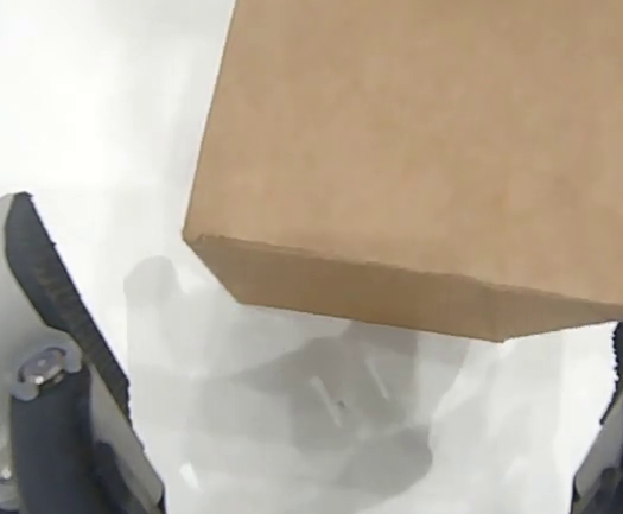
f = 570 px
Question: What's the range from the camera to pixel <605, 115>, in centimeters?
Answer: approx. 9.9 centimetres

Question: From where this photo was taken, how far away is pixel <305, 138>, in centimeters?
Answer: approx. 9.6 centimetres

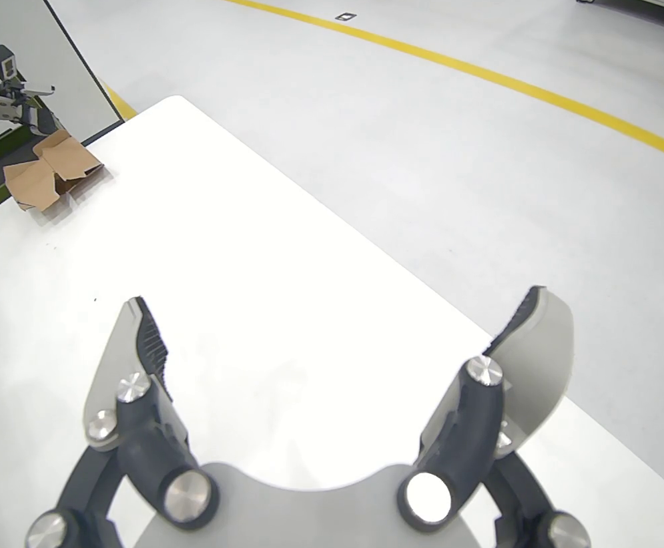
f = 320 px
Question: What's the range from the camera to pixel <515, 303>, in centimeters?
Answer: approx. 97.9 centimetres

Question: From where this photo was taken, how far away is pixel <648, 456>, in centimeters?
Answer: approx. 72.4 centimetres

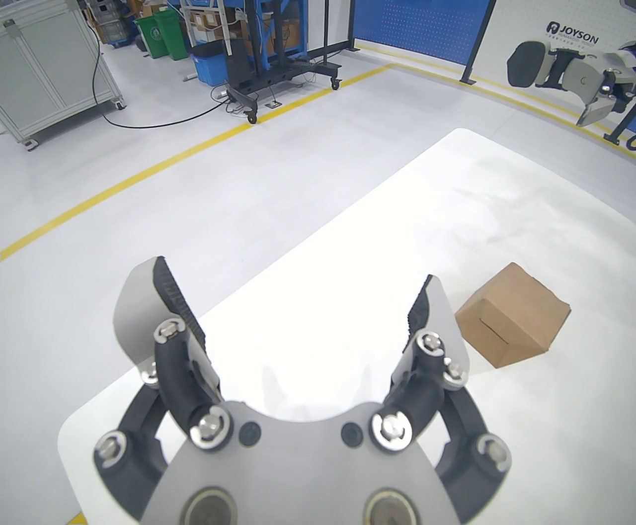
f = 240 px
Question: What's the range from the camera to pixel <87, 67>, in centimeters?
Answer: approx. 199.0 centimetres

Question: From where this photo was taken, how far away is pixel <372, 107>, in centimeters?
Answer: approx. 198.9 centimetres

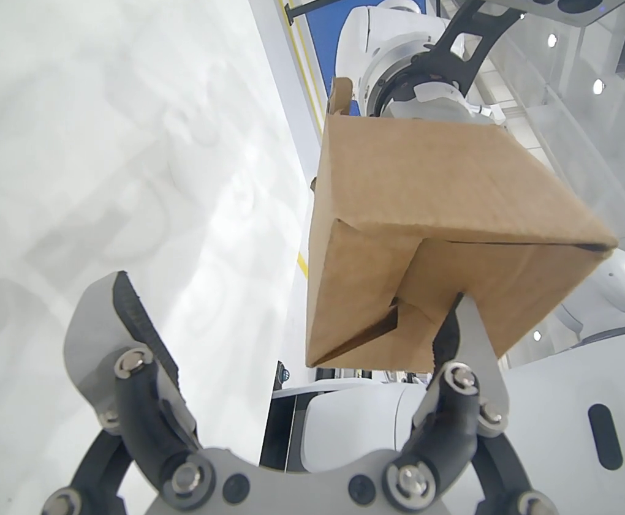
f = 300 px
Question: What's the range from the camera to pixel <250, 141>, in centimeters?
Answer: approx. 41.0 centimetres

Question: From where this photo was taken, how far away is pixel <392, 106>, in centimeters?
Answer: approx. 18.8 centimetres

